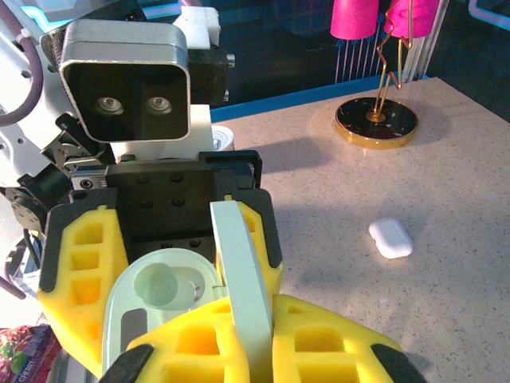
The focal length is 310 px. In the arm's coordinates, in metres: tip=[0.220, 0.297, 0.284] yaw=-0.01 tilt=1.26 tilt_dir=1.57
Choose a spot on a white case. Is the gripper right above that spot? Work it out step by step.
White case: pixel (394, 242)
Where the gripper would land: (260, 310)
Gap right in the image: about 0.165 m
Gap up in the image: about 0.204 m
Image right, in the arm's axes = (cos(yaw), sin(yaw)) = (cos(-0.01), sin(-0.01)) = (1.000, -0.010)
Image up, in the arm's axes = (-sin(yaw), cos(yaw)) = (0.010, 1.000)
Move = gap right * image right + gap up * image up = 0.165 * (1.000, -0.010) + 0.204 * (0.010, 1.000) = (0.167, 0.202) m
New position = tip + move = (0.220, 0.297) + (0.167, 0.202) = (0.387, 0.499) m
Distance to move = sqrt(0.167^2 + 0.202^2) = 0.262 m
Lined up (within 0.02 m)? 0.262 >= 0.02, so no
